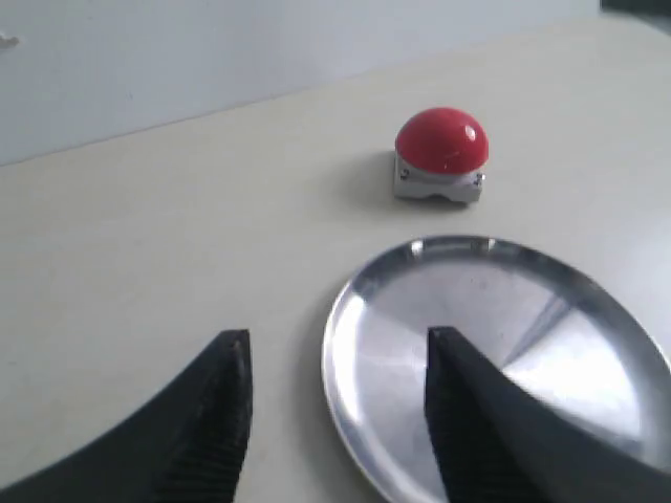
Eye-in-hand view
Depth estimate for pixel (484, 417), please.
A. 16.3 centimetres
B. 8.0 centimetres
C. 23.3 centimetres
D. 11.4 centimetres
B

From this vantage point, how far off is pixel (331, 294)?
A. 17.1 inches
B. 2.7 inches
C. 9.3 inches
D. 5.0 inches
A

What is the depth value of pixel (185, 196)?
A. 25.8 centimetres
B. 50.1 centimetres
B

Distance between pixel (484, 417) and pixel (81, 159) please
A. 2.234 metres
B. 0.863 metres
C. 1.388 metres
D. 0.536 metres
D

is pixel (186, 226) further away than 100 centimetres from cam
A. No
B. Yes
A

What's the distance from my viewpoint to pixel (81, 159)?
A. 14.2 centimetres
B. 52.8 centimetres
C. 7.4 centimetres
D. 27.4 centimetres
B

